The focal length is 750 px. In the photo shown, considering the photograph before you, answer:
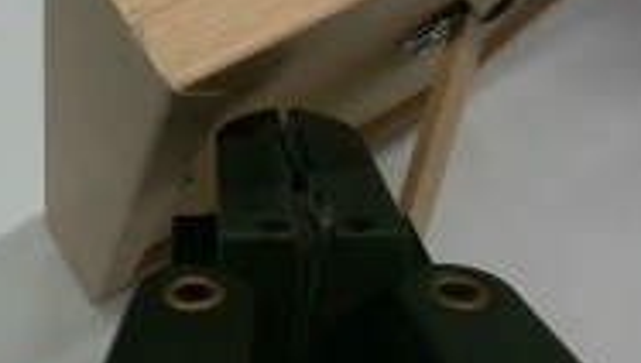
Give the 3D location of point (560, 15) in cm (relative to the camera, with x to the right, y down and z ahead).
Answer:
(7.6, -5.4, 25.1)

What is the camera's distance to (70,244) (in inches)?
6.43

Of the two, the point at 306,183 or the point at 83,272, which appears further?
the point at 83,272

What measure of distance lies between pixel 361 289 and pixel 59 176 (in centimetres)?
7.9

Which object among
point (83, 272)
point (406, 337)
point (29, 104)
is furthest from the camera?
point (29, 104)

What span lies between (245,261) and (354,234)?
0.037 ft

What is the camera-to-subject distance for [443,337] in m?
0.066

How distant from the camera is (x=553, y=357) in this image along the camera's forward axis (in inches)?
2.51

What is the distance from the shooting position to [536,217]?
20.1 cm

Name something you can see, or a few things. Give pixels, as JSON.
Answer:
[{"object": "small metal fitting", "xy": [426, 35]}, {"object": "thin leg", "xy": [440, 121]}]

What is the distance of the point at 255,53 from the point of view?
0.243 ft

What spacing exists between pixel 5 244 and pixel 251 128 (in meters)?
0.116

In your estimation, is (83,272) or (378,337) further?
(83,272)

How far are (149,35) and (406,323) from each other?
1.44 inches

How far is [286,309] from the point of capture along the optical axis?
0.076 meters

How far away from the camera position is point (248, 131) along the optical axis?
3.63 inches

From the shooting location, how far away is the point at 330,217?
0.077 meters

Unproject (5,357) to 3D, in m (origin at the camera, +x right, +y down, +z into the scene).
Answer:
(-0.072, 0.040, 0.162)
